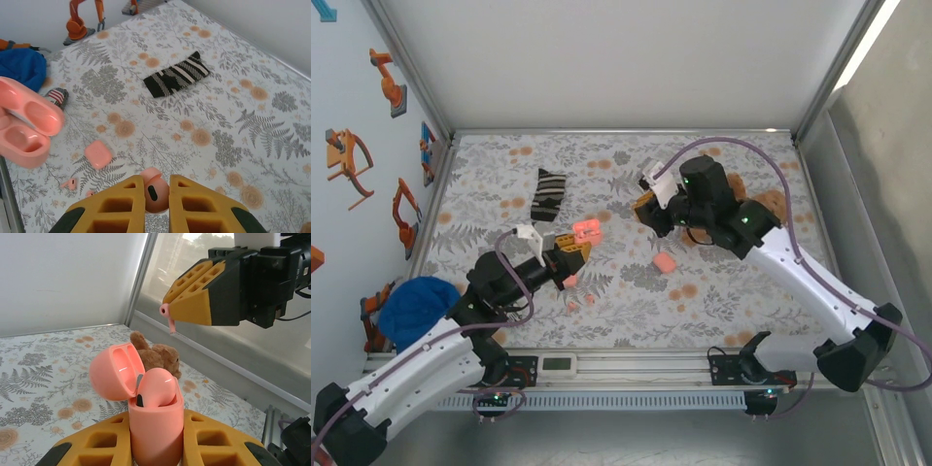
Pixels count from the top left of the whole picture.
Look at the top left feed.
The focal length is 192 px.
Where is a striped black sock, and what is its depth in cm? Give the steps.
Position in the image: (177, 77)
Edge pixels: (149, 90), (202, 63)
Size in the image = √((202 - 149)² + (90 - 63)²) = 59 px
Real size ≈ 16.4 cm
Depth = focal length × real size / size in the image = 192 × 16.4 / 59 = 53.4 cm
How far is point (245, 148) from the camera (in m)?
0.403
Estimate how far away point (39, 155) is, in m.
0.132
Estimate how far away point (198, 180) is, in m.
0.375
